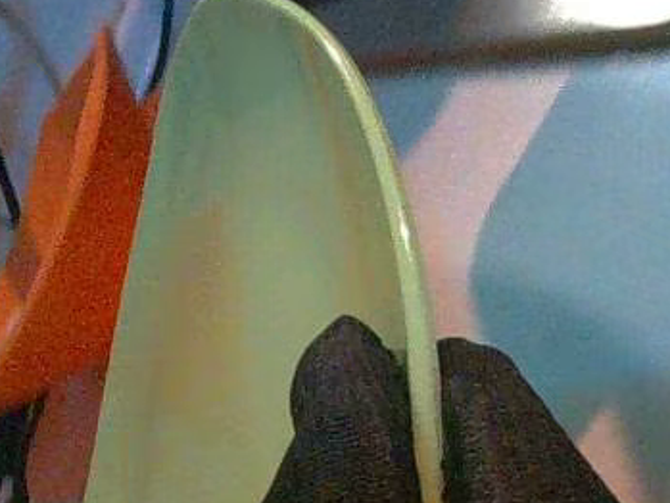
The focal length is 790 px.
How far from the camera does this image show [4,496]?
480 mm

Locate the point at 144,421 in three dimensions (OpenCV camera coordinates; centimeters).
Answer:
(-5.6, 5.0, 22.4)

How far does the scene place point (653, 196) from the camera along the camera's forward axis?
0.426 feet

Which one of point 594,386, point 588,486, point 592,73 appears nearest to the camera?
point 588,486

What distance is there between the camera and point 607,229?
13.5 centimetres

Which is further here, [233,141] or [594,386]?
[233,141]

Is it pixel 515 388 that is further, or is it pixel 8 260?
pixel 8 260

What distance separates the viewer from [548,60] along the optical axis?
0.163m

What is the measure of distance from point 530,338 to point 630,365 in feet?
0.071

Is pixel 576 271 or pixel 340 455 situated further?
pixel 576 271

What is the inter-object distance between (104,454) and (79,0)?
378 millimetres

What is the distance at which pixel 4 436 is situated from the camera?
478mm

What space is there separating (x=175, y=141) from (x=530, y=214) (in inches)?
3.66

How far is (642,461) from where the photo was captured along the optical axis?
0.374ft

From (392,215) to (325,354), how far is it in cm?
1.9

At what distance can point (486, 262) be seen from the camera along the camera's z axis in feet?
0.513

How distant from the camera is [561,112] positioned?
156 millimetres

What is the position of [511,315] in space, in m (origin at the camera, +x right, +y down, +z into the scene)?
(0.033, 0.012, 0.145)

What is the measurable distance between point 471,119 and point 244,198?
0.055 m

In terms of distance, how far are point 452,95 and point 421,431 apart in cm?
13.1

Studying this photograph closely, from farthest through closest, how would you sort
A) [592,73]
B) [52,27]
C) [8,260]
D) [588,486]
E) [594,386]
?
[52,27] → [8,260] → [592,73] → [594,386] → [588,486]

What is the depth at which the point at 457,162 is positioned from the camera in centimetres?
17.8

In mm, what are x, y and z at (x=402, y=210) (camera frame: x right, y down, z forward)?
(8, -5, 94)
